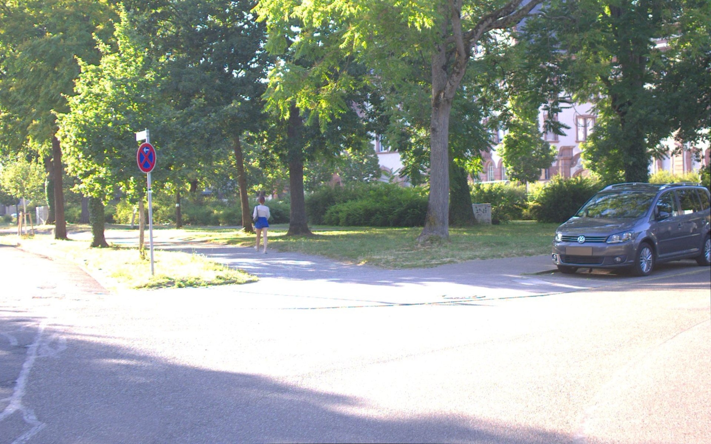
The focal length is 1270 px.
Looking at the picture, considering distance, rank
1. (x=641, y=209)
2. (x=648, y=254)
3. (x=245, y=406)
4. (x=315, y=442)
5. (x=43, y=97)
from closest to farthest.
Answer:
(x=315, y=442)
(x=245, y=406)
(x=648, y=254)
(x=641, y=209)
(x=43, y=97)

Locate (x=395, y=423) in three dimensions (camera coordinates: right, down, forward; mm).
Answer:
(281, 1358, 8420)

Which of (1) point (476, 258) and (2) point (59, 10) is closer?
(1) point (476, 258)

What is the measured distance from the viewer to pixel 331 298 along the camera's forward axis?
20.4 metres

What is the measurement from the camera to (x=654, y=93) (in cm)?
4253

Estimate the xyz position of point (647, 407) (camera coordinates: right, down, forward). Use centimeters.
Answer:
(209, 134, 902)

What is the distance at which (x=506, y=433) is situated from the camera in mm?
8020

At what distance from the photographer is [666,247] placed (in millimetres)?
23057

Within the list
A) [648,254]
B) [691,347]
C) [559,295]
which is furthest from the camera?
[648,254]

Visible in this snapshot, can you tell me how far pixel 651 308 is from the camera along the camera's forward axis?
53.2 ft

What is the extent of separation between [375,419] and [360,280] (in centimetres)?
1472

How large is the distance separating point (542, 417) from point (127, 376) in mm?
3922

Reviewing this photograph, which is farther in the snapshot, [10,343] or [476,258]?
[476,258]

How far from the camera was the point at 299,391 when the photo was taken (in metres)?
9.84

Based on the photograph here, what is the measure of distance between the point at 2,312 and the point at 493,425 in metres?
11.6

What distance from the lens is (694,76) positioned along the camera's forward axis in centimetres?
4255

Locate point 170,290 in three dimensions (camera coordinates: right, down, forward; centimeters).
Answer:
(-332, 133, 2315)

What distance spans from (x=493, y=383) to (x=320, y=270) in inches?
645

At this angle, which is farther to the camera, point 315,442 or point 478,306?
point 478,306

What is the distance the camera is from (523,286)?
21171mm

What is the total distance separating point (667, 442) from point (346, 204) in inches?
2241

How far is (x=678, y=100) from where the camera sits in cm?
4056

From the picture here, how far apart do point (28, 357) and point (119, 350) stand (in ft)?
3.06
